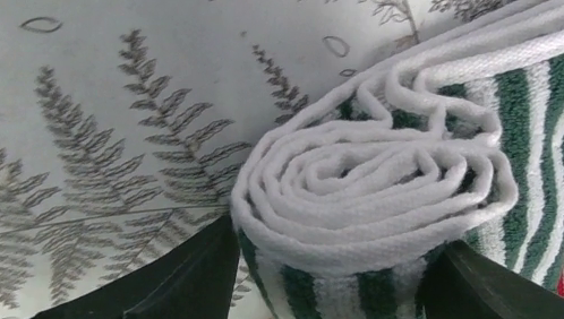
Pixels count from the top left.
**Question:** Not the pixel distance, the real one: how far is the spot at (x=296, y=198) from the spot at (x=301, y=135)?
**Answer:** 0.8 inches

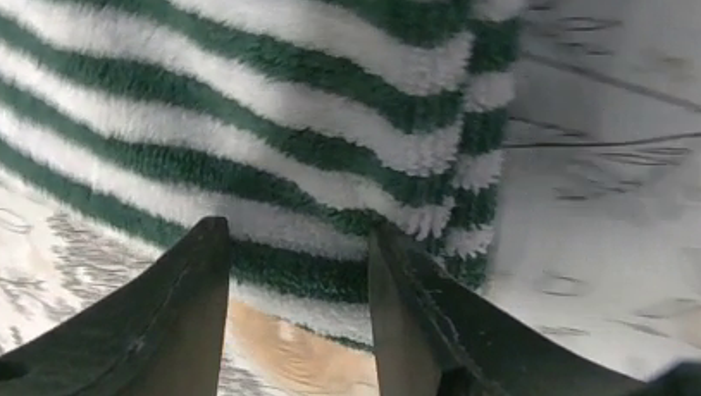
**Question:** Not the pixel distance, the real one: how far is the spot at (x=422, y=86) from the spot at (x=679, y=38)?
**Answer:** 1.6 inches

